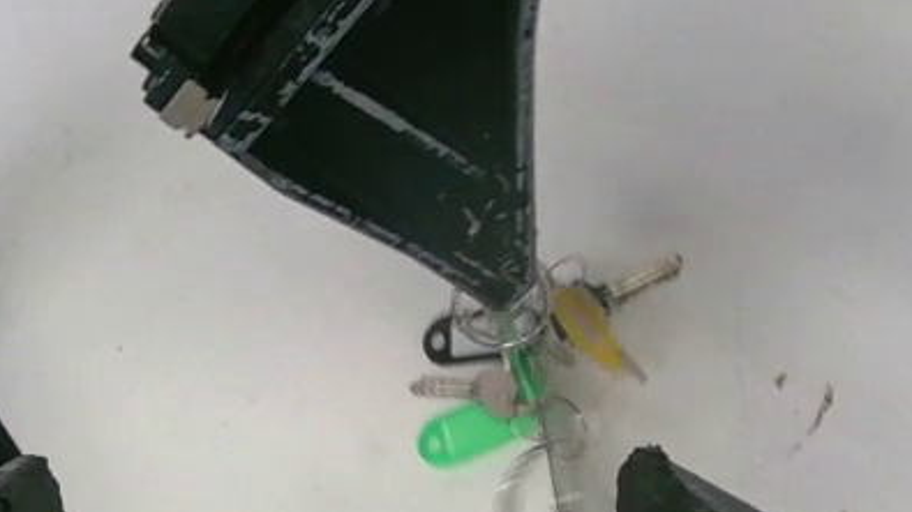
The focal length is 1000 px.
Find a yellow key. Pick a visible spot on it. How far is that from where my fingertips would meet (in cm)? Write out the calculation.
Where the fingertips would meet: at (337, 471), depth ≈ 14.9 cm
Yellow key: at (578, 310), depth ≈ 37.4 cm
Forward = object depth − fingertip depth = 37.4 − 14.9 = 22.5 cm
Right of the fingertips ≈ 8.8 cm
Down from the fingertips ≈ -3.4 cm
Straight-line distance = √(forward² + right² + down²) = √(22.5² + 8.8² + (-3.4)²) = 24.4 cm
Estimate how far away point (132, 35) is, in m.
0.56
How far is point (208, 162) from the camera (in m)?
0.49
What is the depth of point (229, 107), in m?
0.18
